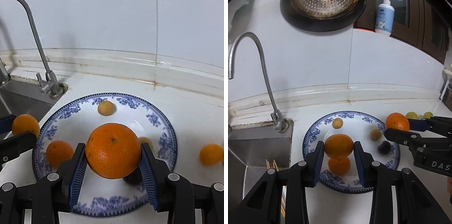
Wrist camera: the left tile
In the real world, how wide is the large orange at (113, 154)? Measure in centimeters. 4.0 centimeters
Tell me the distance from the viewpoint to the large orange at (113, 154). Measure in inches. 4.0 inches
